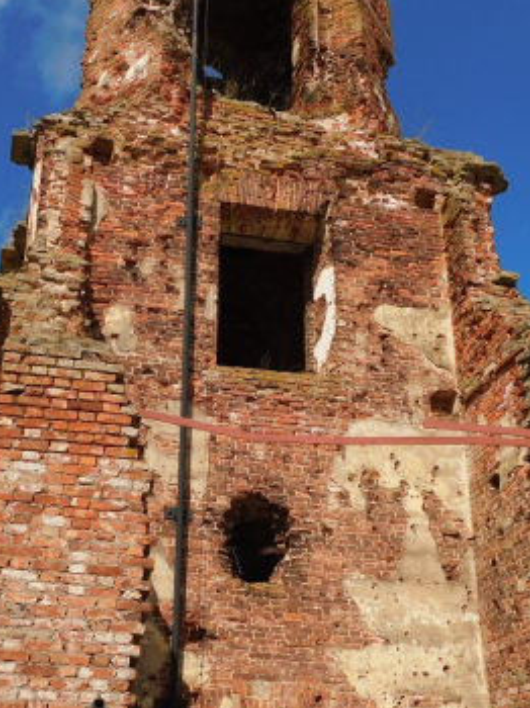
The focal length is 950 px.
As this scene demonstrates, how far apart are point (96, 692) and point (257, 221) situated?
16.7 ft

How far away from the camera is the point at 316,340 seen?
880 cm

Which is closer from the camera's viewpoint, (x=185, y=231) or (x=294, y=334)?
(x=185, y=231)

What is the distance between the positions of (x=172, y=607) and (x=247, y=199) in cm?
393

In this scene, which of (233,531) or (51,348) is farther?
(233,531)

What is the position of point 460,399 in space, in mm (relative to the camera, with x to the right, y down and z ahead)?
(1714, 402, 8354)

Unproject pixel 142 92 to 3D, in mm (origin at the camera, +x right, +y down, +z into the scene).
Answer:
(-1212, -2584, 9444)

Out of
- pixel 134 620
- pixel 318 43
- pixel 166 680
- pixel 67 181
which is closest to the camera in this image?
pixel 134 620

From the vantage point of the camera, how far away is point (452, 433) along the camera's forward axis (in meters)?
8.15

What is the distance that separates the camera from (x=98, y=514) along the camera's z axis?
19.0 feet

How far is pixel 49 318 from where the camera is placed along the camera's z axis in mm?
7204

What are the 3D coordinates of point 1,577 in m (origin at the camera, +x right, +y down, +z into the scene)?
(-1.53, 1.30, 5.43)

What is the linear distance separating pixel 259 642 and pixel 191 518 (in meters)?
1.05

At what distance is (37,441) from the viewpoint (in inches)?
233

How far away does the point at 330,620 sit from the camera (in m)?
7.10

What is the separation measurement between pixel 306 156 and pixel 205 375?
269 cm

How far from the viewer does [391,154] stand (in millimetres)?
9555

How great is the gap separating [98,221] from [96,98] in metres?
2.24

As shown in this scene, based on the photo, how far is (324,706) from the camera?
676 cm

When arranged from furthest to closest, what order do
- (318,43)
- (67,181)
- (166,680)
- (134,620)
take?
(318,43)
(67,181)
(166,680)
(134,620)

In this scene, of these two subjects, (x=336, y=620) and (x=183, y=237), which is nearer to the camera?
(x=336, y=620)

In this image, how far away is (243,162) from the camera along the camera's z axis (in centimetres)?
907

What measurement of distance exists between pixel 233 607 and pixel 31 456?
2057 mm
